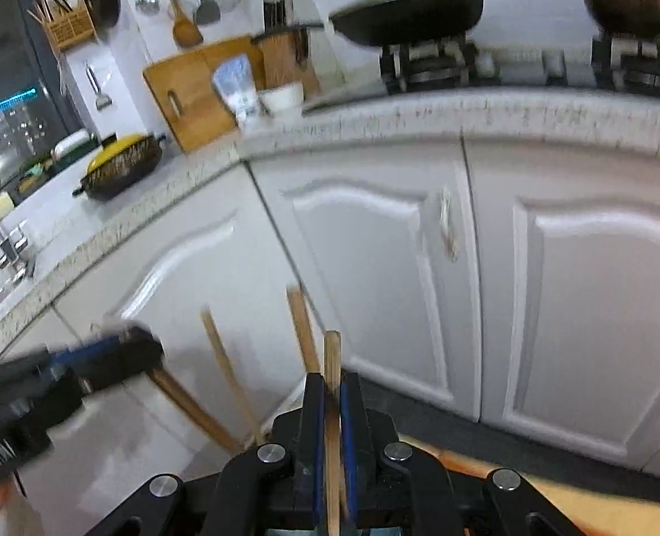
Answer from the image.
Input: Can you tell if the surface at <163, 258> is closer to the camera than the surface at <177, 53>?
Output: Yep
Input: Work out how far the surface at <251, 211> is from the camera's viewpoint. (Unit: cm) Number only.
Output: 72.0
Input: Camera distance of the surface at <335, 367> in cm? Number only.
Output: 12.0
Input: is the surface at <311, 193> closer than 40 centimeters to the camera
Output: Nope
